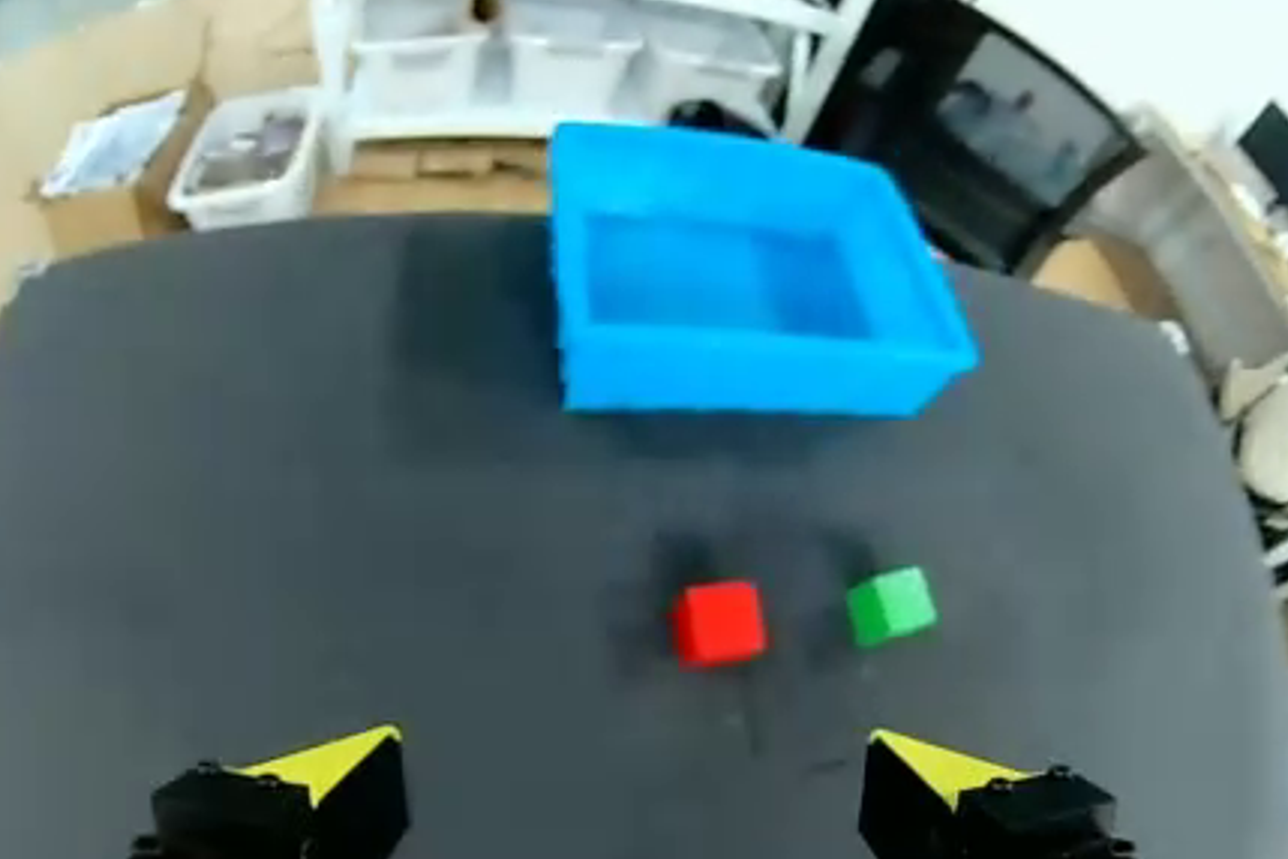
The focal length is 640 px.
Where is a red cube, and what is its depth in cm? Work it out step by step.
Location: (716, 614)
Edge pixels: (711, 583), (724, 660)
Span in pixels = √((724 - 711)² + (660 - 583)²) = 78 px
Physical span ≈ 3.4 cm
Depth = focal length · physical span / span in pixels = 640 · 3.4 / 78 = 27.9 cm
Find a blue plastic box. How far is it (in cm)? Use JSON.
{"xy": [737, 274], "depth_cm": 38.9}
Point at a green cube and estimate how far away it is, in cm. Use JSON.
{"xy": [890, 605], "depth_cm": 29.1}
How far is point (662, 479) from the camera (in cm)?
32.2
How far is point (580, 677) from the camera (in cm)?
27.5
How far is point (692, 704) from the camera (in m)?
0.281
